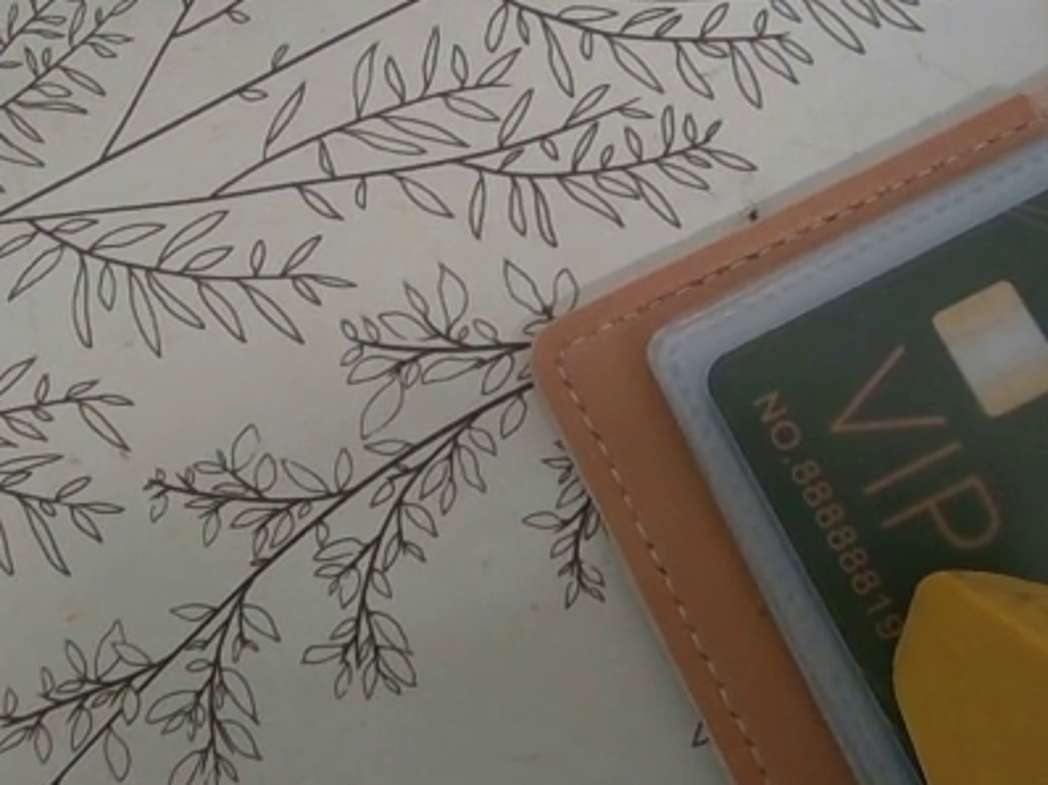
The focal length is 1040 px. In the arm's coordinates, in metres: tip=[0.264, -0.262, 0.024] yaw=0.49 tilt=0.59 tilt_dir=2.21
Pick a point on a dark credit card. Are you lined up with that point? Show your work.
Dark credit card: pixel (1007, 404)
Going straight down, the gripper lands at: (417, 593)
Gap right in the image: about 0.057 m
Gap up in the image: about 0.020 m
Image right, in the arm's axes = (cos(yaw), sin(yaw)) = (cos(0.49), sin(0.49)) = (0.882, 0.471)
Image up, in the arm's axes = (-sin(yaw), cos(yaw)) = (-0.471, 0.882)
Move = gap right * image right + gap up * image up = 0.057 * (0.882, 0.471) + 0.020 * (-0.471, 0.882) = (0.041, 0.044) m
New position = tip + move = (0.264, -0.262) + (0.041, 0.044) = (0.305, -0.218) m
Length of the move = sqrt(0.041^2 + 0.044^2) = 0.060 m
Lined up (within 0.02 m)? 0.060 >= 0.02, so no
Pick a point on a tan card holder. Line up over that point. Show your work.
Tan card holder: pixel (696, 586)
Going straight down, the gripper lands at: (417, 593)
Gap right in the image: about 0.029 m
Gap up in the image: about 0.001 m
Image right, in the arm's axes = (cos(yaw), sin(yaw)) = (cos(0.49), sin(0.49)) = (0.882, 0.471)
Image up, in the arm's axes = (-sin(yaw), cos(yaw)) = (-0.471, 0.882)
Move = gap right * image right + gap up * image up = 0.029 * (0.882, 0.471) + 0.001 * (-0.471, 0.882) = (0.025, 0.015) m
New position = tip + move = (0.264, -0.262) + (0.025, 0.015) = (0.289, -0.247) m
Length of the move = sqrt(0.025^2 + 0.015^2) = 0.029 m
Lined up before moving (within 0.02 m)? 0.029 >= 0.02, so no
